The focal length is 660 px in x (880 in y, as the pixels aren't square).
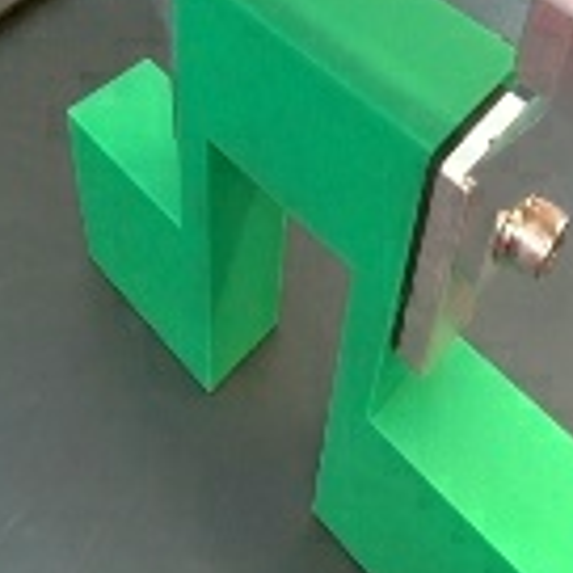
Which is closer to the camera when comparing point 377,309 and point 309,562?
point 377,309

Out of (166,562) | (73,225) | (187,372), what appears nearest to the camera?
(166,562)

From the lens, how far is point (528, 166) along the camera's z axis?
10.8 cm

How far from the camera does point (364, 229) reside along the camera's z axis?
0.435 feet

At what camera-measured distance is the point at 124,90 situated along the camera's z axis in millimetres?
195

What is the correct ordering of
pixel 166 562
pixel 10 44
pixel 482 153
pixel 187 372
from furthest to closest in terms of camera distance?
pixel 10 44 → pixel 187 372 → pixel 166 562 → pixel 482 153

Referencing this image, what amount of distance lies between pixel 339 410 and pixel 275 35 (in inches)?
2.79

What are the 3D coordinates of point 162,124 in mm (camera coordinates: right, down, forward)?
(-35, -34, 189)

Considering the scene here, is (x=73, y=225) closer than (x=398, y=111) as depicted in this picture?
No

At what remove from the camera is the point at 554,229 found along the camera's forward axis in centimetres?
11.2

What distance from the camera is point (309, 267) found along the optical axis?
0.747ft

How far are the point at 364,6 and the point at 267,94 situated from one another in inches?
0.92

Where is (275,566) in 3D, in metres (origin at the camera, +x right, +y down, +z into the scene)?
(-0.003, 0.056, 0.173)

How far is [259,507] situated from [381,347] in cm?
6.0

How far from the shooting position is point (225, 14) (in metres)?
0.14

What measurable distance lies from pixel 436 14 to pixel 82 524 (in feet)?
0.42

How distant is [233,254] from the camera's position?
0.585 ft

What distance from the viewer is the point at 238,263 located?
0.18 meters

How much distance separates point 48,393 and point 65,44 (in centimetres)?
13.6

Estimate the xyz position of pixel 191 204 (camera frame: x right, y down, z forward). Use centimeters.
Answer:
(-2.5, -1.6, 17.4)

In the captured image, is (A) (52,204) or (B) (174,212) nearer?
(B) (174,212)

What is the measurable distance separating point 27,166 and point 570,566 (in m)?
0.20

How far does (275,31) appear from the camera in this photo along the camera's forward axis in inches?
5.08
